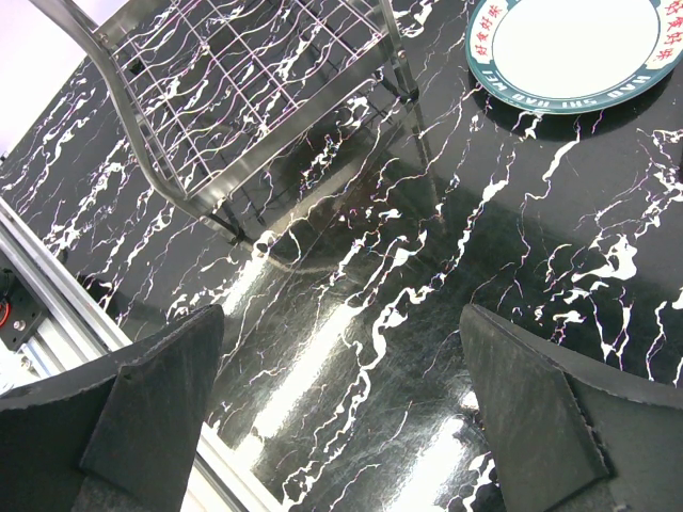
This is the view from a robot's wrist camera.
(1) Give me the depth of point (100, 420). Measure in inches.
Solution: about 2.9 inches
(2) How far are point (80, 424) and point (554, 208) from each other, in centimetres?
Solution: about 39.8 centimetres
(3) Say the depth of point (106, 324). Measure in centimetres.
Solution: about 51.4 centimetres
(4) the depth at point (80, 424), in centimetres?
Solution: about 6.9 centimetres
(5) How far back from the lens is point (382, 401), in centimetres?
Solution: about 37.9 centimetres
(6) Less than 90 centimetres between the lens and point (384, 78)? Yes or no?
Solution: yes
